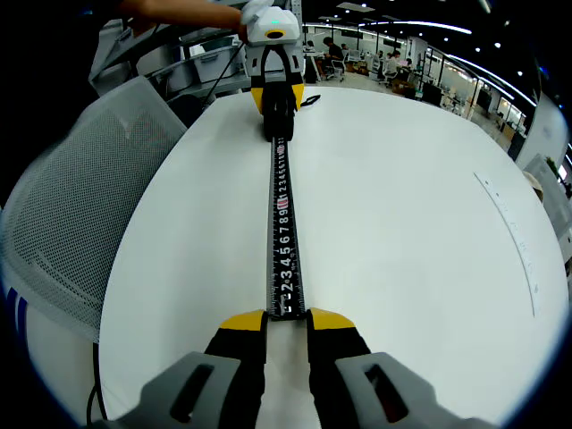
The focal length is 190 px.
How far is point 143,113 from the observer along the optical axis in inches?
9.53

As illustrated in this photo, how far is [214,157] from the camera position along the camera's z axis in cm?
25.3

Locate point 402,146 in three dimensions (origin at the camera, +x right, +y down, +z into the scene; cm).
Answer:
(19.1, -12.7, 26.0)

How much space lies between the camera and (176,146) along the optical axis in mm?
296

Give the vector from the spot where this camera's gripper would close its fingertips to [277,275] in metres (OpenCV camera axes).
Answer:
(-0.013, -0.022, 0.010)

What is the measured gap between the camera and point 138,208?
7.92 inches

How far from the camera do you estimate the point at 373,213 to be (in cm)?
17.8

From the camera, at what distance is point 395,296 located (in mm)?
127

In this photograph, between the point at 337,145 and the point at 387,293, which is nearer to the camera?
the point at 387,293

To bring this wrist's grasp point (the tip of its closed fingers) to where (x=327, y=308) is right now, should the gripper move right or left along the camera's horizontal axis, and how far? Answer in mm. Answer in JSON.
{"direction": "right", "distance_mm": 24}

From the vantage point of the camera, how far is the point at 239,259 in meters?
0.155

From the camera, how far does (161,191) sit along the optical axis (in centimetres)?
21.7

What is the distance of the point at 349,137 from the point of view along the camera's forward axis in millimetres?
271

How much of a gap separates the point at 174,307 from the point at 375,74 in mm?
5731

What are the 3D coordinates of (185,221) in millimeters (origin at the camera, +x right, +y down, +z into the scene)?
(-112, 0, 182)

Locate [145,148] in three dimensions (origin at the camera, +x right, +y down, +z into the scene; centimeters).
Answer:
(-27.0, -13.5, 25.8)

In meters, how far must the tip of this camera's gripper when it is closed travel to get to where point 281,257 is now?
0.039

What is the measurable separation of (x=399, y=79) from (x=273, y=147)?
5.020 meters

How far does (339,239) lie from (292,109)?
199 mm

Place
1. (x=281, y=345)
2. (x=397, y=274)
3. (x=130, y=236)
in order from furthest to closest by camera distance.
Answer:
(x=130, y=236), (x=397, y=274), (x=281, y=345)

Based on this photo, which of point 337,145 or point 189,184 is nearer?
point 189,184

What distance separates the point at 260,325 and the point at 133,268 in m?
0.167

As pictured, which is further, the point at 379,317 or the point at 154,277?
the point at 154,277

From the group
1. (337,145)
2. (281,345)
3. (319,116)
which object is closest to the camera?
(281,345)

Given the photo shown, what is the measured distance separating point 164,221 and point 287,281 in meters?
0.157

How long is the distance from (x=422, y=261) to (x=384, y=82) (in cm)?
536.2

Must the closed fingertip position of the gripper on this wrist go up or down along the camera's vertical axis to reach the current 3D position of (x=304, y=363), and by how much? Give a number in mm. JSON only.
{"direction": "down", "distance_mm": 36}
